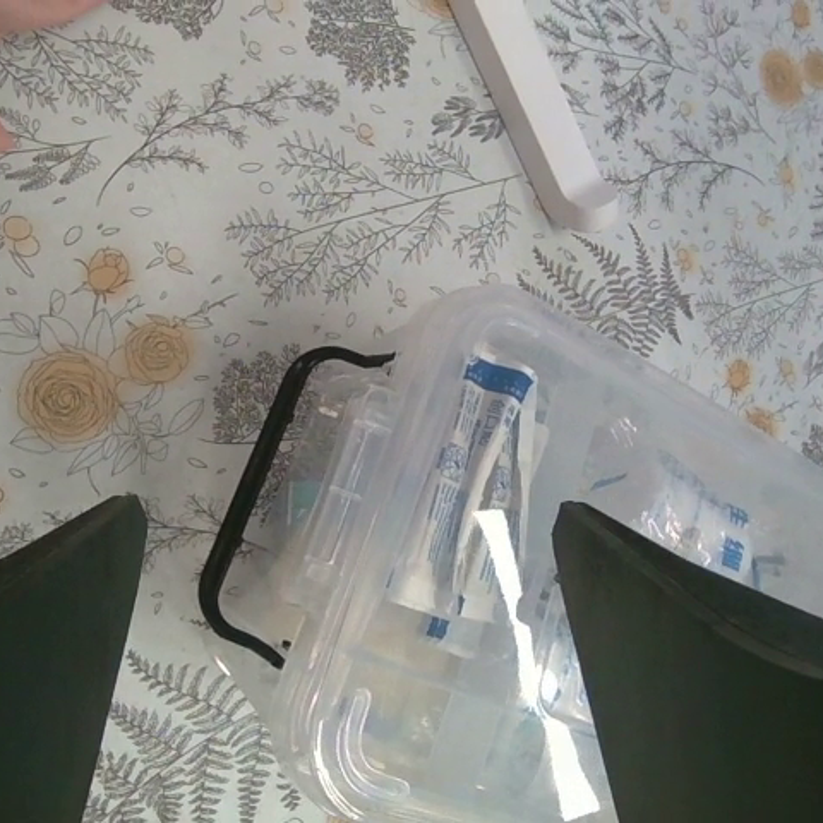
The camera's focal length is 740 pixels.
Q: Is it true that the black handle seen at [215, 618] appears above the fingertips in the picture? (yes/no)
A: No
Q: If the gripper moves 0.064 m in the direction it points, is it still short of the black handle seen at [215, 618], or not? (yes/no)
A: No
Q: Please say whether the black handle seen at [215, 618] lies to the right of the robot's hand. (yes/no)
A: No
